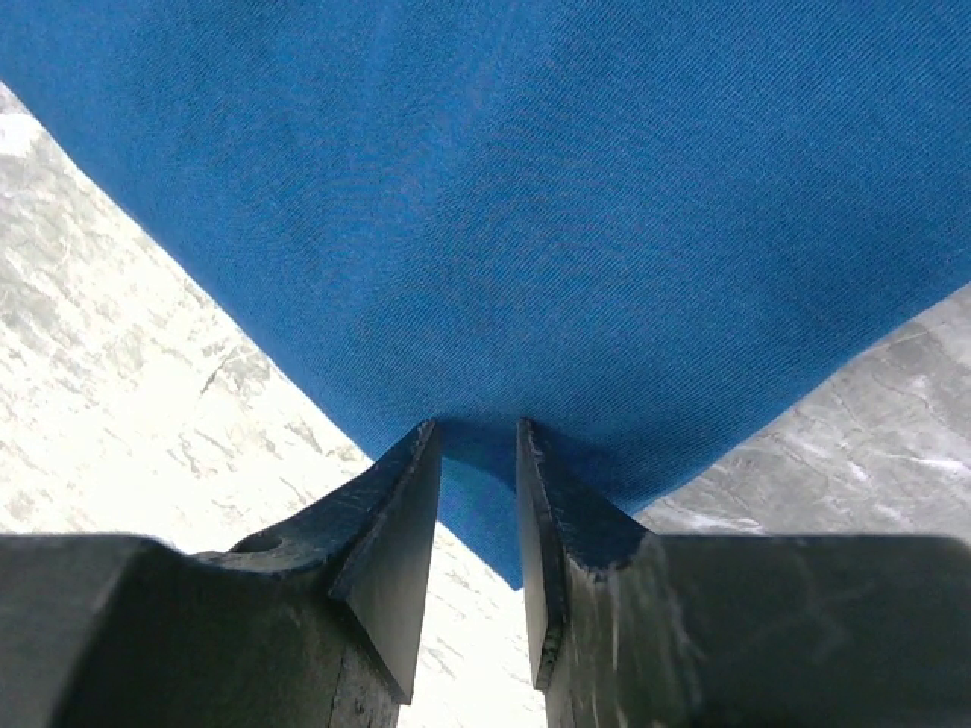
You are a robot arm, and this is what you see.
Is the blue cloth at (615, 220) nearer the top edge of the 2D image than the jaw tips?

yes

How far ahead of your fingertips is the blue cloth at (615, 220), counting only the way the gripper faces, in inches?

0.5 in

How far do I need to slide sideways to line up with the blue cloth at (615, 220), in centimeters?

2.8 cm right

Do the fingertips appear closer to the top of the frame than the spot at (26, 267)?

no

